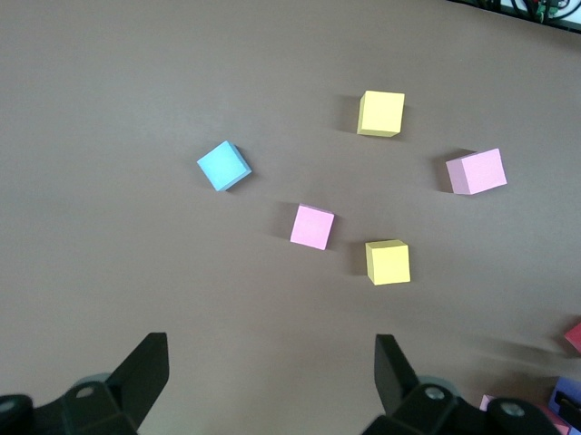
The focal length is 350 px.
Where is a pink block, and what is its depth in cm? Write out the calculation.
Pixel: (313, 222)
Edge pixels: (307, 245), (317, 208)
Size in pixels = sqrt((317 - 307)**2 + (245 - 208)**2) = 38 px
Actual size ~ 6.3 cm
Distance from the camera = focal length * actual size / size in pixels = 350 * 6.3 / 38 = 58.0 cm
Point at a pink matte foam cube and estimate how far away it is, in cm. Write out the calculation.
Pixel: (477, 172)
Edge pixels: (472, 154), (481, 191)
Size in pixels = sqrt((481 - 472)**2 + (191 - 154)**2) = 38 px
Actual size ~ 6.1 cm
Distance from the camera = focal length * actual size / size in pixels = 350 * 6.1 / 38 = 56.2 cm
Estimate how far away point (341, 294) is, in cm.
65.8
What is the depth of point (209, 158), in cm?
57.6
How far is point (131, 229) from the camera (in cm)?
65.7
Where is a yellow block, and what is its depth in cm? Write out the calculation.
Pixel: (379, 108)
Edge pixels: (378, 135), (383, 93)
Size in pixels = sqrt((383 - 378)**2 + (135 - 93)**2) = 42 px
Actual size ~ 6.5 cm
Distance from the camera = focal length * actual size / size in pixels = 350 * 6.5 / 42 = 54.2 cm
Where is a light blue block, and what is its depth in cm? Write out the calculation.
Pixel: (224, 167)
Edge pixels: (212, 149), (235, 182)
Size in pixels = sqrt((235 - 212)**2 + (182 - 149)**2) = 40 px
Actual size ~ 6.5 cm
Distance from the camera = focal length * actual size / size in pixels = 350 * 6.5 / 40 = 56.9 cm
